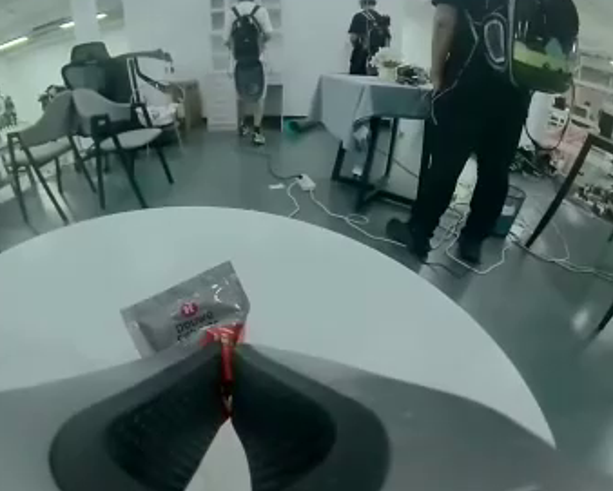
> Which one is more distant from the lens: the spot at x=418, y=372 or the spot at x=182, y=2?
The spot at x=182, y=2.
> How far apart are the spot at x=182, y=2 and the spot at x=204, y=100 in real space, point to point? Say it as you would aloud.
Five feet.
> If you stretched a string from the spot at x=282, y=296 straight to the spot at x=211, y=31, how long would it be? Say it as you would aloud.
Fourteen feet.
